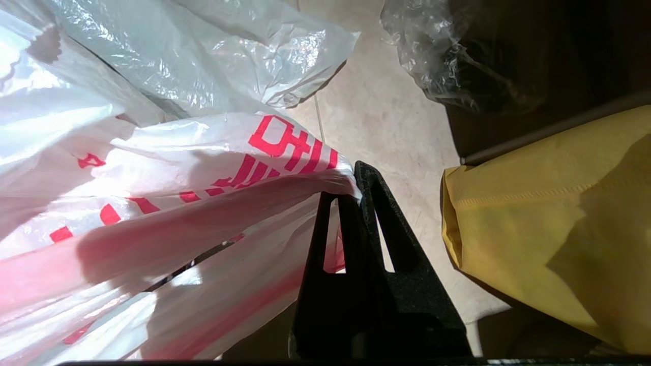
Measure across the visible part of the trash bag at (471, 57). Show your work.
Actual size ≈ 20.8 cm
Opposite edges: (398, 57), (546, 57)
Size in the image = 546 − 398 = 148 px
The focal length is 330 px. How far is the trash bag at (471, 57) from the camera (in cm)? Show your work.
Distance = focal length × actual size / size in the image = 330 × 20.8 / 148 = 46.4 cm
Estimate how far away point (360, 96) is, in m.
0.50
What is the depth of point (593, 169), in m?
0.30
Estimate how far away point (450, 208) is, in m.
0.49
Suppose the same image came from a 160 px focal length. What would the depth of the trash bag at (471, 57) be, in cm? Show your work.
Distance = focal length × actual size / size in the image = 160 × 20.8 / 148 = 22.5 cm
